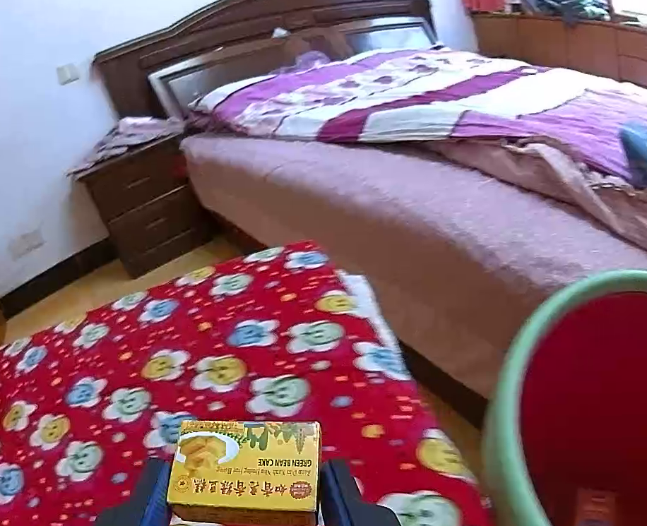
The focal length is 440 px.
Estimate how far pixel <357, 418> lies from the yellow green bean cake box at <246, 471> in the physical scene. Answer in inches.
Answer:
5.7
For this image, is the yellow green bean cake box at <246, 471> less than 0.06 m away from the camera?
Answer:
No.
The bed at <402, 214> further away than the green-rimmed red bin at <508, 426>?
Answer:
Yes.
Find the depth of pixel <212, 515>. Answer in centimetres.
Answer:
9.6
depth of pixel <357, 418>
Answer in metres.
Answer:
0.234
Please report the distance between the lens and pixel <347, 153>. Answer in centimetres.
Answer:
107.4
